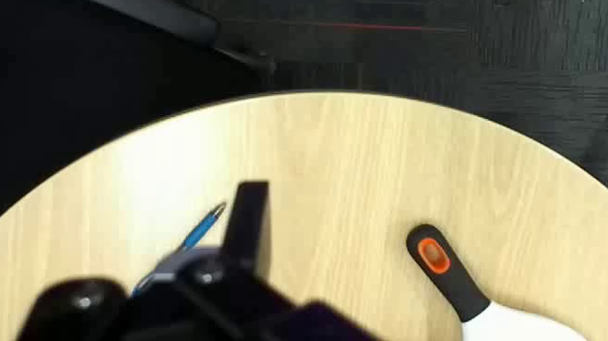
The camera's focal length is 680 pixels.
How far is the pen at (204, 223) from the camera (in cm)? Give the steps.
True size ≈ 6.1 cm
Opposite edges: (183, 250), (223, 202)
Size in pixels = √((223 - 183)² + (250 - 202)²) = 62 px
Depth = focal length · true size / size in pixels = 680 · 6.1 / 62 = 66.9 cm
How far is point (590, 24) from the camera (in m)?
1.481
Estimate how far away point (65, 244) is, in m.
0.636
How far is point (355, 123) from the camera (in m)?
0.649
